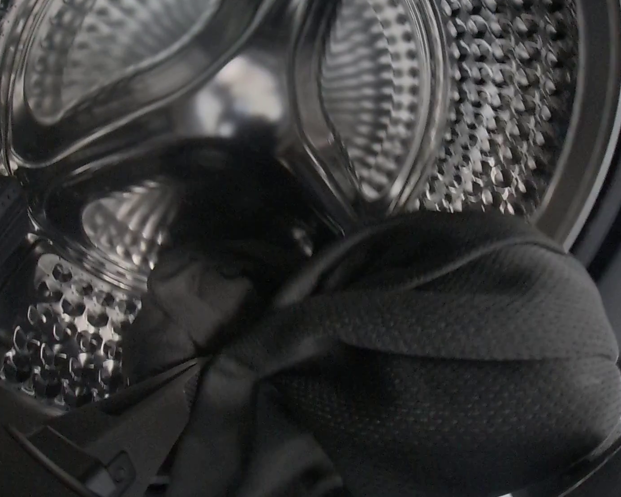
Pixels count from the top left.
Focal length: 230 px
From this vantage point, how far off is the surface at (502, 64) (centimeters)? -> 15.6 cm.
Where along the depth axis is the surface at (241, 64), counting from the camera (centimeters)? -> 15.1 cm from the camera.
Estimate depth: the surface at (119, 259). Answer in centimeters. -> About 21.9 cm.
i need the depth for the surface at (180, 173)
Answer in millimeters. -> Roughly 198 mm from the viewpoint.
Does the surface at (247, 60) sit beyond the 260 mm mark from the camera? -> Nope
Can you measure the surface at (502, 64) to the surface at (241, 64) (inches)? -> approx 10.3 in
